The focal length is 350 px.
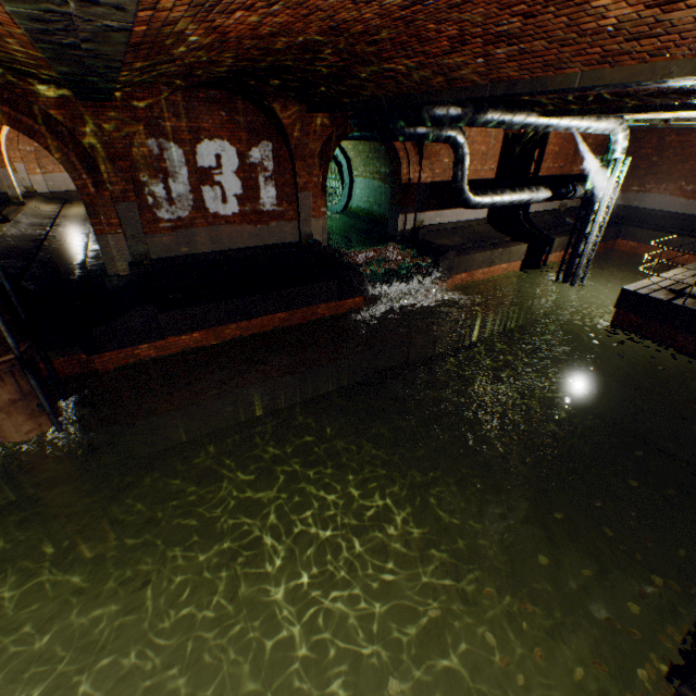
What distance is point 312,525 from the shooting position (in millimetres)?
9539

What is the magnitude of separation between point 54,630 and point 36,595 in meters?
0.94

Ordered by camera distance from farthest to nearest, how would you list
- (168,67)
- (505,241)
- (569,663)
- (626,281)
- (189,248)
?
1. (626,281)
2. (505,241)
3. (189,248)
4. (569,663)
5. (168,67)

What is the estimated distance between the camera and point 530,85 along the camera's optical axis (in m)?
4.37

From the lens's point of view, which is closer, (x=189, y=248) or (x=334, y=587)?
(x=334, y=587)

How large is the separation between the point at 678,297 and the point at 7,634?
18342 mm

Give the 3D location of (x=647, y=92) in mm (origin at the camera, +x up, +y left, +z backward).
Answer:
(4861, -5710, -6633)

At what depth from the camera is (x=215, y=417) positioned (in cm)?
1081

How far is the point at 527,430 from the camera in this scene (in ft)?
40.8

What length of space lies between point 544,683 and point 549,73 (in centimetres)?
972

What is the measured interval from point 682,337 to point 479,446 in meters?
6.51

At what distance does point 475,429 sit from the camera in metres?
12.8

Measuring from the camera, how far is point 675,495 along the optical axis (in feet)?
32.5

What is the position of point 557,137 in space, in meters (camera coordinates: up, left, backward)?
(9.78, -9.73, -16.17)

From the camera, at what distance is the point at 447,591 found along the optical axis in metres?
8.10

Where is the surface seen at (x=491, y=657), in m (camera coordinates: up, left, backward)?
(-6.12, -2.83, -6.89)

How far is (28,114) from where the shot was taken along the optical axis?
24.4 feet

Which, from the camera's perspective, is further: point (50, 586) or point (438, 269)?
point (438, 269)

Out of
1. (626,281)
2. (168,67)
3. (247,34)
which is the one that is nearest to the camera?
(247,34)

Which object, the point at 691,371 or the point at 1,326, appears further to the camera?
the point at 691,371

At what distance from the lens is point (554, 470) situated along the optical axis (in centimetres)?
1109

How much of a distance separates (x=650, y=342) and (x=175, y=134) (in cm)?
1437

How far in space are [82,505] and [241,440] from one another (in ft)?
14.0
